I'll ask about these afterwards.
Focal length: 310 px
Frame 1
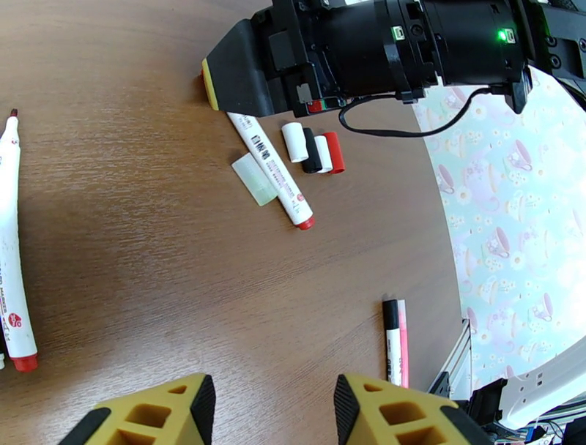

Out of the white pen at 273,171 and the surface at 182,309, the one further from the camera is the white pen at 273,171.
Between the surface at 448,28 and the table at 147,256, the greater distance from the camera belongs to the table at 147,256.
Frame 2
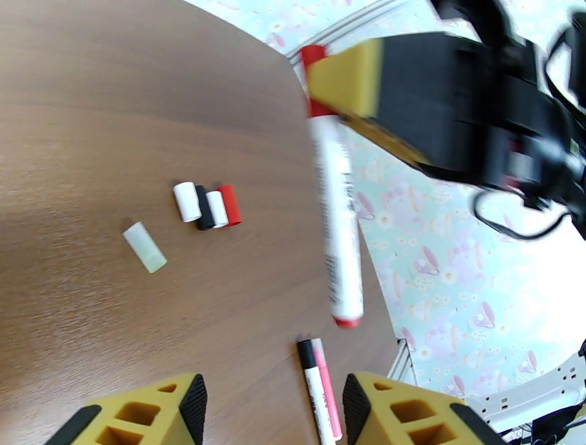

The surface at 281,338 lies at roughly 0.30 meters from the camera.
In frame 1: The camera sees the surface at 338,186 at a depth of 0.29 meters.
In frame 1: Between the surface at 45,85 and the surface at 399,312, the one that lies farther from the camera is the surface at 399,312.
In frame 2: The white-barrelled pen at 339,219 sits 0.14 meters from the camera.
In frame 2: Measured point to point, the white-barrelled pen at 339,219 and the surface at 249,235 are 0.19 meters apart.
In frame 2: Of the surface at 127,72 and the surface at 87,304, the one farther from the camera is the surface at 127,72.
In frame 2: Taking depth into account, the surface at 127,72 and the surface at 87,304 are 0.22 meters apart.
